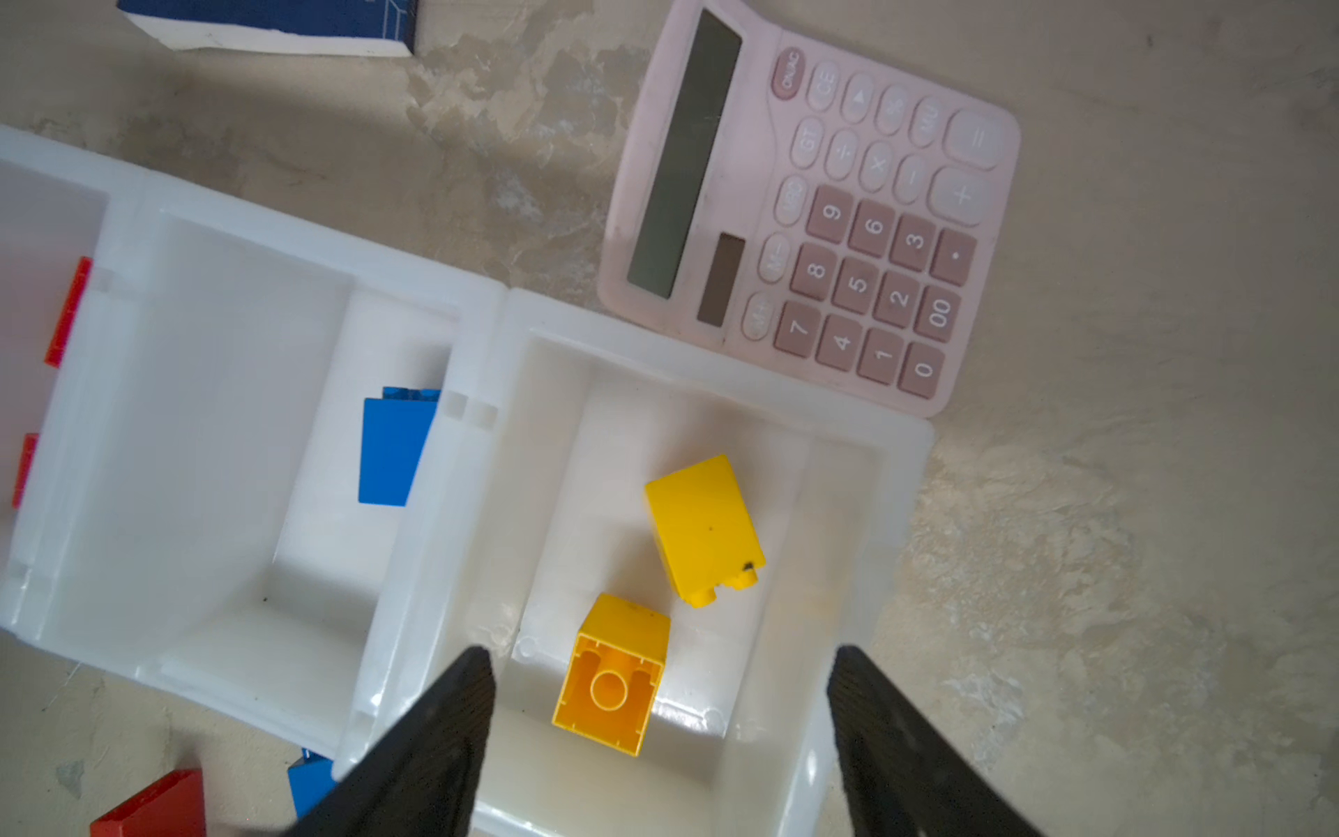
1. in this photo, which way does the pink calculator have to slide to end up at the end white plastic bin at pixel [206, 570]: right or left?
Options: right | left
left
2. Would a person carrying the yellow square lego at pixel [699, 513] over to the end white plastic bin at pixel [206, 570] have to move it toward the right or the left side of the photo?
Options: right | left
left
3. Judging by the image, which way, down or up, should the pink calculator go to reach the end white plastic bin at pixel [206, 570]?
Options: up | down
down
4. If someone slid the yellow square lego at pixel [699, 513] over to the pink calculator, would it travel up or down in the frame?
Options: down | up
up
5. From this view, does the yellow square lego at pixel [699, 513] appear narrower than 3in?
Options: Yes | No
Yes
